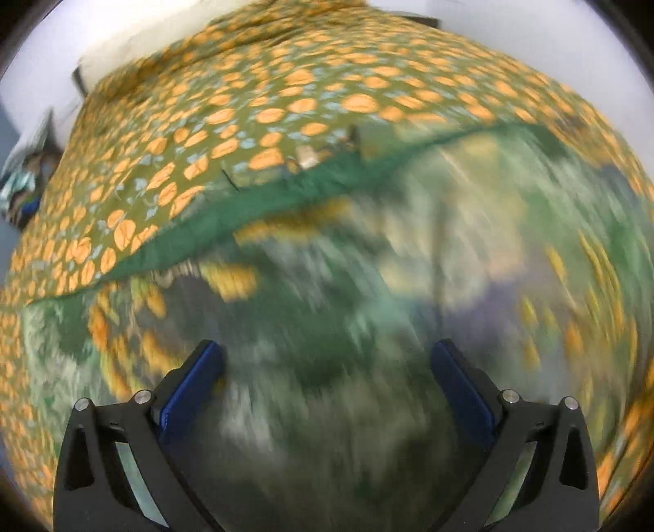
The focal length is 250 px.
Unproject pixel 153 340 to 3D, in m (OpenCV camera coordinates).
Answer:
(-0.098, 0.037, 0.117)

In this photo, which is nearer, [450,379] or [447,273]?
[450,379]

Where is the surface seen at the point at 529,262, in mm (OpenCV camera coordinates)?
(117, -7, 111)

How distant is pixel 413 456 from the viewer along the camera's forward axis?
84 millimetres

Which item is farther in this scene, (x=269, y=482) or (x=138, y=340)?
(x=138, y=340)

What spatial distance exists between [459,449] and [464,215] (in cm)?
12.5

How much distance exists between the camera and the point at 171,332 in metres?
0.120

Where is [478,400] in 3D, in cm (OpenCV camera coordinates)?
(5.0, 4.1, 6.4)

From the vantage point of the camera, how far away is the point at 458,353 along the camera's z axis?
0.296ft

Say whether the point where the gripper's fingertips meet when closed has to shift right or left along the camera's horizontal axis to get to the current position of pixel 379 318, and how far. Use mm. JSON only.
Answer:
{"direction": "right", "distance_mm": 26}

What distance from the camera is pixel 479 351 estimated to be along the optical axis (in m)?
0.100

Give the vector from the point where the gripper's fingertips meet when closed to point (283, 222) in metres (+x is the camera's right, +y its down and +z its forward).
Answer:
(-0.024, -0.066, 0.015)

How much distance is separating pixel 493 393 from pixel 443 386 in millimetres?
28

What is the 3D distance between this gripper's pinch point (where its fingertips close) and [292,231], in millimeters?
63

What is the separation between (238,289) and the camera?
0.431 feet

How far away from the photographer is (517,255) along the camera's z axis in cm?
11.5

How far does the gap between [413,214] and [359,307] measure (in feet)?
0.203

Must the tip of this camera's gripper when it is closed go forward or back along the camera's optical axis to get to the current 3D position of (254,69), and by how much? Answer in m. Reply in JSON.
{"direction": "forward", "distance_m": 0.196}

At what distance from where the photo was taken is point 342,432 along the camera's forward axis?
0.306 ft

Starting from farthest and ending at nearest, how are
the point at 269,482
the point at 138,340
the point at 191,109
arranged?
the point at 191,109, the point at 138,340, the point at 269,482

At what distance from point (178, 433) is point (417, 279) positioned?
0.399ft

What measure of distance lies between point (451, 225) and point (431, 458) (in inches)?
4.72

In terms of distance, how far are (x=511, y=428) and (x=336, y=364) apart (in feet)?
0.256

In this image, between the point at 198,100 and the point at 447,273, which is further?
the point at 198,100

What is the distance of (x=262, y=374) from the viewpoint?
109 mm

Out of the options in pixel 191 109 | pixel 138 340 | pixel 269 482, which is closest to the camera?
pixel 269 482

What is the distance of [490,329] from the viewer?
0.103 meters
